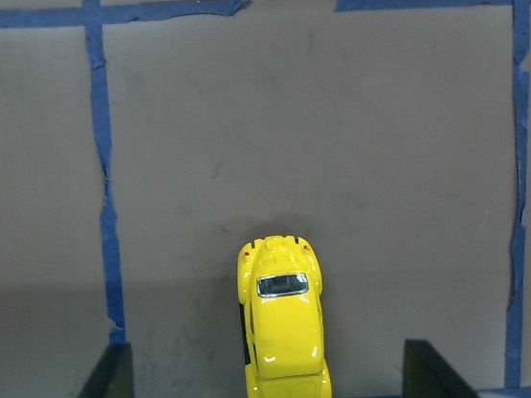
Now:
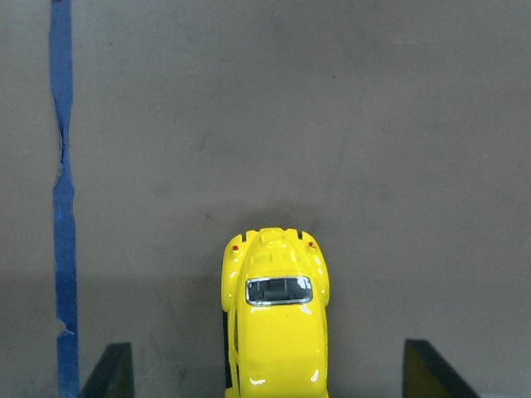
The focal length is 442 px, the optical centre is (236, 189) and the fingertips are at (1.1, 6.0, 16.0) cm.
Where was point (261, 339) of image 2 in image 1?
[271, 324]
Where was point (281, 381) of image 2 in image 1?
[288, 355]
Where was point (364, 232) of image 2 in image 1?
[347, 235]
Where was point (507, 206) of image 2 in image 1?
[459, 206]
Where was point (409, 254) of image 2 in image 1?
[384, 250]
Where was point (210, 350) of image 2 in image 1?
[232, 335]
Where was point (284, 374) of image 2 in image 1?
[290, 349]
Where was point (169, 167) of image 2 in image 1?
[191, 194]
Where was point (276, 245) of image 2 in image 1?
[278, 249]
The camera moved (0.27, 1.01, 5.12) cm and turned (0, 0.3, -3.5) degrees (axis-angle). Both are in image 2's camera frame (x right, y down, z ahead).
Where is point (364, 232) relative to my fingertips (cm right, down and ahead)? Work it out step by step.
Match in image 1: (347, 235)
Lens distortion: small
With the camera's turn undone = (347, 235) rotated by (0, -0.3, 3.5) degrees = (342, 242)
Parallax in x = 342 - 364 = -22 px
Pixels from centre = 342 - 236 = 106 px
Depth = (focal length * move right - pixels from centre * move ahead) / parallax = (442 * 0.27 - 106 * 5.12) / (-22) = (119.34 - 542.72) / (-22) = -423.38 / (-22) = 19.2 cm
Right of the camera = (x - centre x) * depth / focal length = (364 - 236) * 19.2 / 442 = 5.6 cm
Down from the camera = (y - centre y) * depth / focal length = (232 - 189) * 19.2 / 442 = 1.9 cm
From the fingertips = (right, down, depth) - fingertips = (5.6, 1.9, 19.2) - (1.1, 6.0, 16.0) = (4.5, -4.1, 3.2) cm
Would closing now pinch that exact spot? no
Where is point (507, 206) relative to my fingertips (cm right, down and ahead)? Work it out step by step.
Match in image 1: (459, 206)
Lens distortion: small
With the camera's turn undone = (459, 206) rotated by (0, -0.3, 3.5) degrees = (455, 219)
Parallax in x = 455 - 507 = -52 px
Pixels from centre = 455 - 236 = 219 px
Depth = (focal length * move right - pixels from centre * move ahead) / parallax = (442 * 0.27 - 219 * 5.12) / (-52) = (119.34 - 1121.28) / (-52) = -1001.94 / (-52) = 19.3 cm
Right of the camera = (x - centre x) * depth / focal length = (507 - 236) * 19.3 / 442 = 11.8 cm
Down from the camera = (y - centre y) * depth / focal length = (206 - 189) * 19.3 / 442 = 0.7 cm
From the fingertips = (right, down, depth) - fingertips = (11.8, 0.7, 19.3) - (1.1, 6.0, 16.0) = (10.7, -5.3, 3.3) cm
Would closing now pinch that exact spot? no
